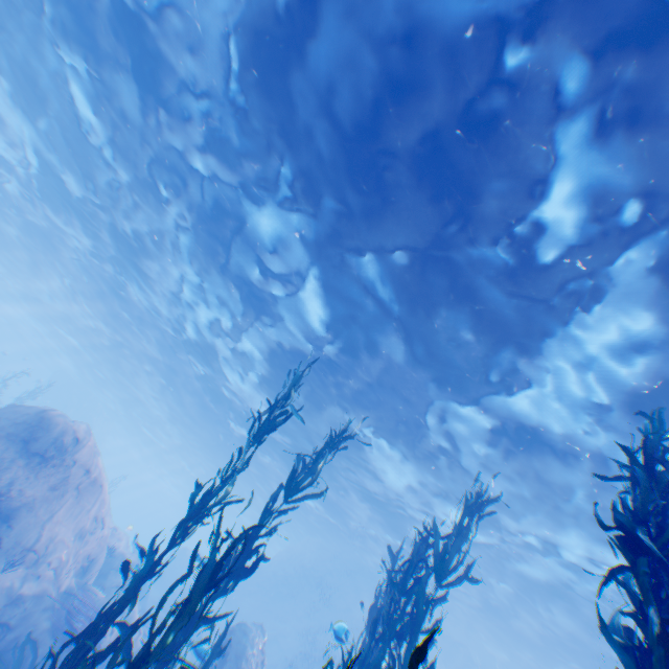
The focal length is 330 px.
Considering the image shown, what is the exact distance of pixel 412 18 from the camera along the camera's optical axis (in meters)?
6.73

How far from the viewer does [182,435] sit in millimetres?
34344

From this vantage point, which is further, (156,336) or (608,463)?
(156,336)

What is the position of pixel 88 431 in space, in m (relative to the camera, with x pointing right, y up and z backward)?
(-9.75, -3.83, -13.24)

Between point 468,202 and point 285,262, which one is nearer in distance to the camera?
point 468,202

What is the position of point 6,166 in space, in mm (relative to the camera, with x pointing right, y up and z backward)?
(-19502, 9984, -19906)

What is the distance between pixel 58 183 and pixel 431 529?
2346 centimetres

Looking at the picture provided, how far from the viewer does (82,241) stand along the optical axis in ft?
67.2

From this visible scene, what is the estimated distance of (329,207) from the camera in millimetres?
10180

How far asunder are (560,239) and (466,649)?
2938 cm

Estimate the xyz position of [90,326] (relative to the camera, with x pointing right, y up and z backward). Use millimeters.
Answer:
(-21435, 688, -29375)

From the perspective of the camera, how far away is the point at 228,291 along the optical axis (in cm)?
1546

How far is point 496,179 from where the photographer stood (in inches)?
298

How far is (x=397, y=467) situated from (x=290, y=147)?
14.6 meters

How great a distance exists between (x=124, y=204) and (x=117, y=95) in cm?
492

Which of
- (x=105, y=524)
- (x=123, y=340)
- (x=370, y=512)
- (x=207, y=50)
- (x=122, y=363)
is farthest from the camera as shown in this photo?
(x=122, y=363)

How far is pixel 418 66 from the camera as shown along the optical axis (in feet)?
23.3

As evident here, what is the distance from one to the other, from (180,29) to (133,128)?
461 centimetres

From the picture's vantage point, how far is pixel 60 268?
24984mm

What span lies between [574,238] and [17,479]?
676 inches

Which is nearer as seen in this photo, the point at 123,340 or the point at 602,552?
the point at 602,552

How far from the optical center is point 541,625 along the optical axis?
59.9 feet

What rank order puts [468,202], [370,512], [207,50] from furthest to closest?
[370,512] > [207,50] > [468,202]
